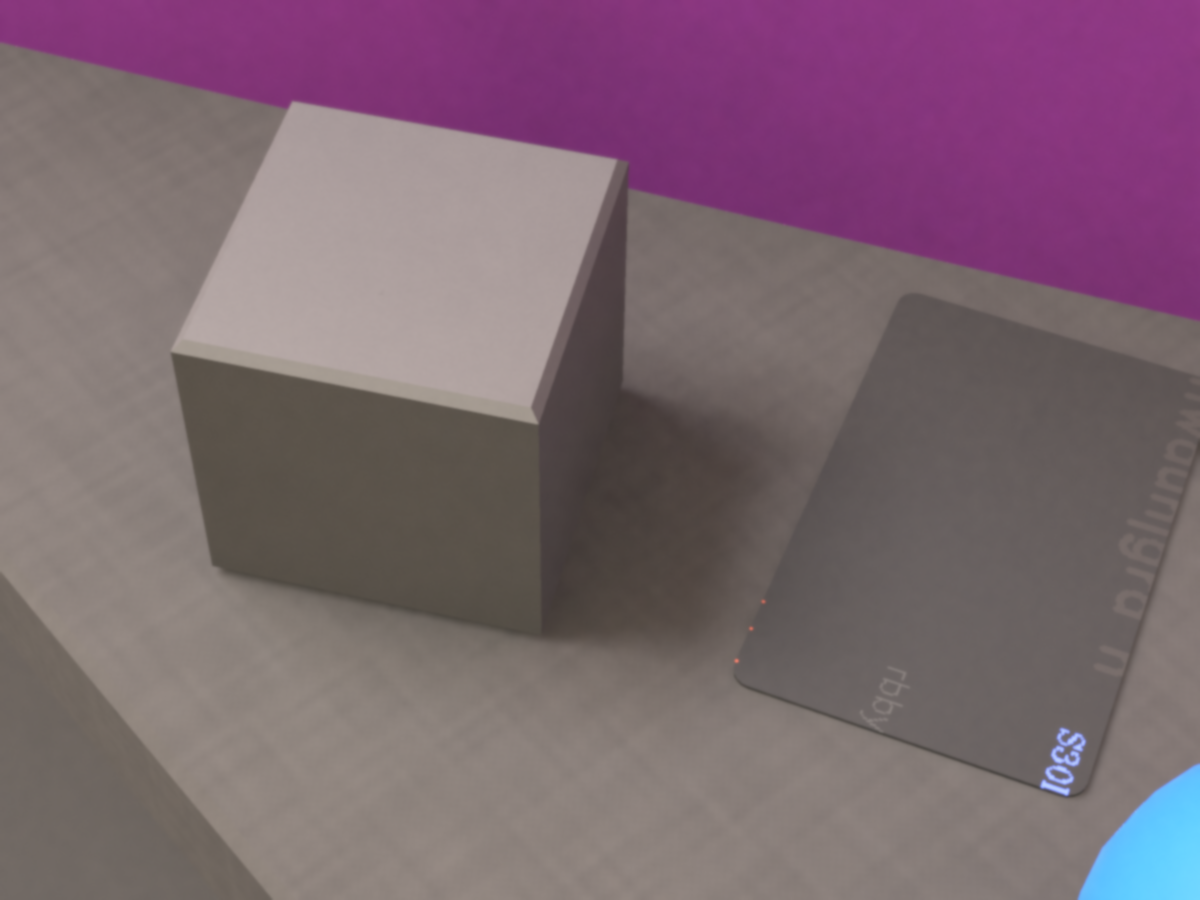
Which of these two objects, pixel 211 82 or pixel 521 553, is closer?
pixel 521 553

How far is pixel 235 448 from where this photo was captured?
0.336m

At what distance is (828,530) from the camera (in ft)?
1.204

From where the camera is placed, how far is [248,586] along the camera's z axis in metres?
0.360

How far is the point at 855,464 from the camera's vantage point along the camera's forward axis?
1.231ft

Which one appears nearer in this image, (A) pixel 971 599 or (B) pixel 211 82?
(A) pixel 971 599

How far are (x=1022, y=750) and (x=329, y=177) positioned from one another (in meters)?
0.130

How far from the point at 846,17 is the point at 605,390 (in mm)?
70

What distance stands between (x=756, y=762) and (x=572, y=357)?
0.212 ft

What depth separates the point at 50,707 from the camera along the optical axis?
4.568 ft

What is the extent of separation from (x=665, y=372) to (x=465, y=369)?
7.5 centimetres

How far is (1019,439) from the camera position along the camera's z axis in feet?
1.244

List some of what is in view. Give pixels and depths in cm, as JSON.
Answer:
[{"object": "cube", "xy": [408, 364], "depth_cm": 32.0}]

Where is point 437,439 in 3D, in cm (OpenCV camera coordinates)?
(-2.2, -0.1, 32.3)

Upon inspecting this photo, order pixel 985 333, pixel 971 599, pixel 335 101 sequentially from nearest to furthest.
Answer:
pixel 971 599 → pixel 985 333 → pixel 335 101

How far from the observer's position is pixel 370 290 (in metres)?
0.328

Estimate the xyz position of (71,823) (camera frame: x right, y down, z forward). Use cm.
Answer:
(-30.1, 21.3, 134.3)

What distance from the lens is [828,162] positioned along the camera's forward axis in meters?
0.396
